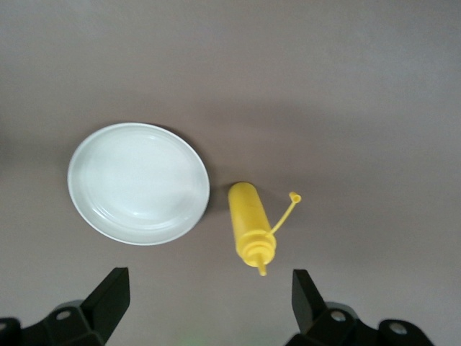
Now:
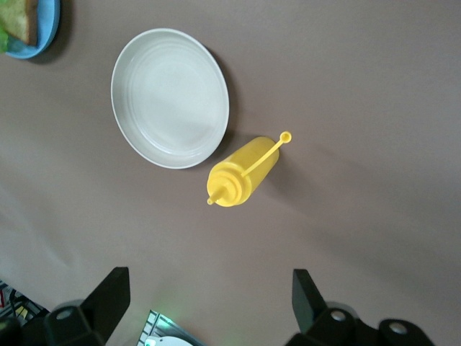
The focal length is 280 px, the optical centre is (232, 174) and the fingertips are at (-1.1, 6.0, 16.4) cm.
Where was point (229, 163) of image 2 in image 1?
[251, 232]
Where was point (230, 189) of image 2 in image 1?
[266, 252]
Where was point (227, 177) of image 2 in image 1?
[258, 244]
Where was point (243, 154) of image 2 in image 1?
[250, 214]
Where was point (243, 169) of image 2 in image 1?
[266, 231]
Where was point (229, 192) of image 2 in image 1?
[265, 254]
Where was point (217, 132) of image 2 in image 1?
[198, 194]
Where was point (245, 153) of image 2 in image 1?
[250, 212]
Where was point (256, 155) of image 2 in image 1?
[257, 209]
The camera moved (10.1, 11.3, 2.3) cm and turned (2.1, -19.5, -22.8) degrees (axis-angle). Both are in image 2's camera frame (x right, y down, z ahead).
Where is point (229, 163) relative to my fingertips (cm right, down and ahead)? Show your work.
Same point in image 1: (251, 232)
Lens distortion: small
Without the rotation = (251, 232) rotated by (-2.1, 19.5, 22.8) degrees = (322, 270)
Shift in y = 270 - 163 = 107 px
Pixels from centre = 270 - 174 = 96 px
Depth = (focal length * move down - pixels from centre * move ahead) / shift = (280 * 11.3 - 96 * 2.3) / 107 = (3164 - 220.8) / 107 = 2943.2 / 107 = 27.5 cm
Right of the camera = (x - centre x) * depth / focal length = (229 - 232) * 27.5 / 280 = -0.3 cm
Down from the camera = (y - centre y) * depth / focal length = (163 - 174) * 27.5 / 280 = -1.1 cm
Offset = (right, down, depth) - fingertips = (-0.3, -1.1, 27.5) - (-1.1, 6.0, 16.4) = (0.8, -7.1, 11.1) cm
Between the fingers? no
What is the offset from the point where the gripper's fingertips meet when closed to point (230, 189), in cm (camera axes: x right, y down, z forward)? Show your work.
Same point in image 1: (266, 252)
Lens distortion: small
Without the rotation = (266, 252) rotated by (-2.1, 19.5, 22.8) degrees = (329, 298)
Shift in y = 298 - 189 = 109 px
Pixels from centre = 298 - 174 = 124 px
Depth = (focal length * move down - pixels from centre * move ahead) / shift = (280 * 11.3 - 124 * 2.3) / 109 = (3164 - 285.2) / 109 = 2878.8 / 109 = 26.4 cm
Right of the camera = (x - centre x) * depth / focal length = (230 - 232) * 26.4 / 280 = -0.2 cm
Down from the camera = (y - centre y) * depth / focal length = (189 - 174) * 26.4 / 280 = 1.4 cm
Offset = (right, down, depth) - fingertips = (-0.2, 1.4, 26.4) - (-1.1, 6.0, 16.4) = (0.9, -4.6, 10.0) cm
Between the fingers? no
